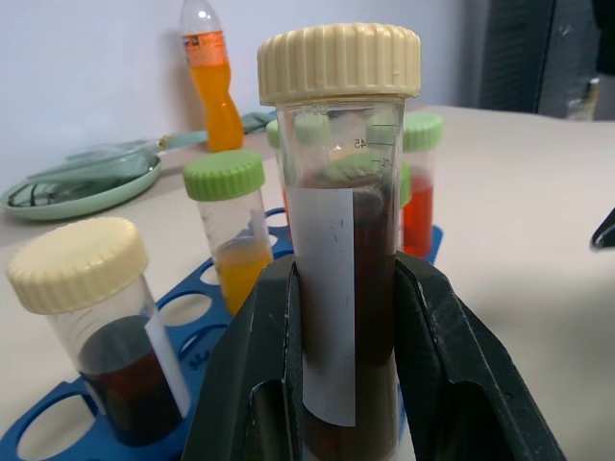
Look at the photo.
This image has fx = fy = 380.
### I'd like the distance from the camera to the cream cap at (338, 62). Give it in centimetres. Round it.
7 cm

